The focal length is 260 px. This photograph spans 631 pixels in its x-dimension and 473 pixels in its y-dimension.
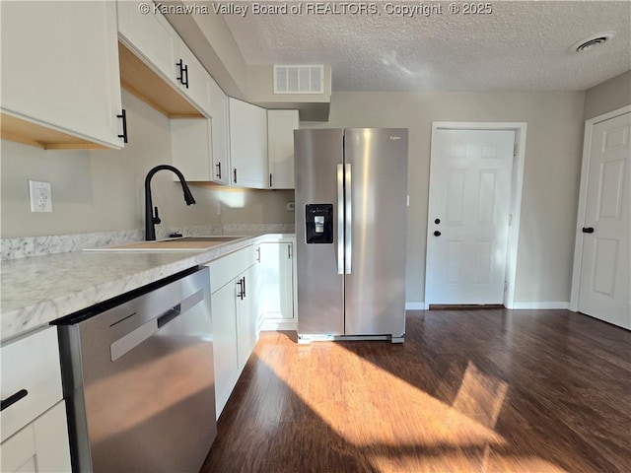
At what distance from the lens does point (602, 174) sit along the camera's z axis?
8.80 ft

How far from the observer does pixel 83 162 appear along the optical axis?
1.22 meters

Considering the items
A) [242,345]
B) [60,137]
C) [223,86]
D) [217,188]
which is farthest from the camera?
[217,188]

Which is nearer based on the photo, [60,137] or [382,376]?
[60,137]

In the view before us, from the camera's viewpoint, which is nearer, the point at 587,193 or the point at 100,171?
the point at 100,171

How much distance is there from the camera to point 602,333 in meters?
2.38

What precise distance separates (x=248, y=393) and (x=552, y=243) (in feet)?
11.7

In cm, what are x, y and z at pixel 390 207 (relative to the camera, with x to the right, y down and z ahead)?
(62, -24, 213)

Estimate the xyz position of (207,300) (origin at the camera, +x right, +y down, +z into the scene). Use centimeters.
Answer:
(-47, 28, 112)

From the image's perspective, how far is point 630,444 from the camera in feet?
4.03

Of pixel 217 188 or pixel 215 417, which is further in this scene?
pixel 217 188

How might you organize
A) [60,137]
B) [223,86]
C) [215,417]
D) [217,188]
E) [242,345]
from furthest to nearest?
[217,188], [223,86], [242,345], [215,417], [60,137]

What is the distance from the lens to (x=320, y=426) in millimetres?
1342

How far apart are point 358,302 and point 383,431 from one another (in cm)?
98

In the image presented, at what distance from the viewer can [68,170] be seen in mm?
1148

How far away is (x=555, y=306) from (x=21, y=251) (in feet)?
14.7

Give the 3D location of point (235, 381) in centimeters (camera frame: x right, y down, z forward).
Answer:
(-49, 89, 157)

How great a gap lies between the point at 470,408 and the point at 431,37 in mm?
2546

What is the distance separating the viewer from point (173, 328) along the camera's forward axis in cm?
87

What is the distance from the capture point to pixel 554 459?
117 cm

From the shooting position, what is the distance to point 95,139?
97cm

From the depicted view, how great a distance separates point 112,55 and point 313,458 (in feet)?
6.24

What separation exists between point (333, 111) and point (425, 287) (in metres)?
2.25
